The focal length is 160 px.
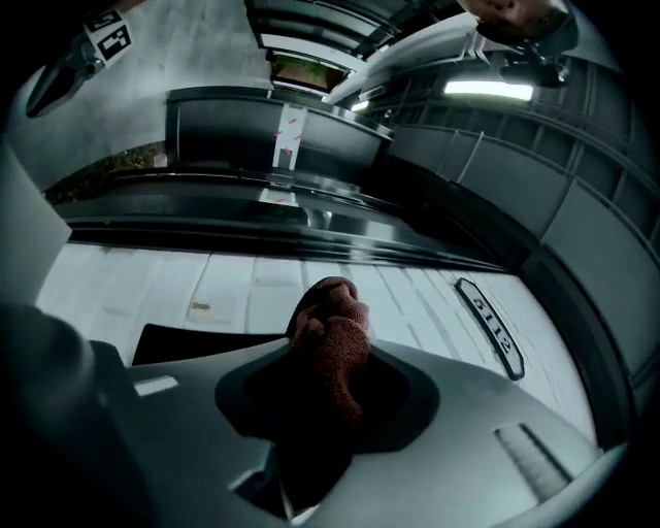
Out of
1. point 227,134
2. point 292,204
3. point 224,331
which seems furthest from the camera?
point 227,134

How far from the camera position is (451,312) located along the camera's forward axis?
0.237 metres

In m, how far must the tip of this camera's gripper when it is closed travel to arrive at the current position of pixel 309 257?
0.135

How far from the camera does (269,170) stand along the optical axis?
1.606 meters

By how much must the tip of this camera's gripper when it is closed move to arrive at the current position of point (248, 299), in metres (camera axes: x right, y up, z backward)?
(-0.082, 0.011, -0.050)

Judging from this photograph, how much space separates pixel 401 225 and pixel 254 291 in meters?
1.310

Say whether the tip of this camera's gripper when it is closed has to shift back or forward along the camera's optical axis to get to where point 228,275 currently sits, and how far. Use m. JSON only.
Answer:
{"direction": "forward", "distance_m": 0.062}

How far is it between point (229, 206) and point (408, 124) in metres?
3.040

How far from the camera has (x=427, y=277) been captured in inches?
11.79

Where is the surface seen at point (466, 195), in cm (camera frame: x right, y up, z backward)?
(151.9, 73.3, -132.2)

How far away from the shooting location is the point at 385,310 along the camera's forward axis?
0.658ft

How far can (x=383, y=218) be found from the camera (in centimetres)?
117.6

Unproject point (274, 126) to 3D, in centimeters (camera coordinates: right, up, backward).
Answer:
(-58.1, 143.2, -129.3)

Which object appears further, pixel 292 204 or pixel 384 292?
pixel 292 204

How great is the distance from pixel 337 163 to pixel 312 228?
193.2cm

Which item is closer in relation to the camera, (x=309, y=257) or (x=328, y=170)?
(x=309, y=257)

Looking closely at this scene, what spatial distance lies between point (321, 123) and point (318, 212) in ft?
5.937

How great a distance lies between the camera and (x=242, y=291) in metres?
0.161

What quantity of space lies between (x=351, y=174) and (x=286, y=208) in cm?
198.5

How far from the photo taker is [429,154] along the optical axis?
1605 mm

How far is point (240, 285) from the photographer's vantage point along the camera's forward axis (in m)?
0.166

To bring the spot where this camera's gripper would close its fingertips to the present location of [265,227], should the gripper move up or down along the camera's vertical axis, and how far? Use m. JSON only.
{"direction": "up", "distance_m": 0.098}

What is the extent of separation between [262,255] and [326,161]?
1.924 meters

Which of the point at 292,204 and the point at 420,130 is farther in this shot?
the point at 420,130

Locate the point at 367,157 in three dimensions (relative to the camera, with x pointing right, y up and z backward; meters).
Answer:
(0.489, 1.347, -1.765)

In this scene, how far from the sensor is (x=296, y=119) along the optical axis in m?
1.293

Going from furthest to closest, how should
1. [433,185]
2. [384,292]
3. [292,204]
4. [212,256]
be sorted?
[433,185], [292,204], [384,292], [212,256]
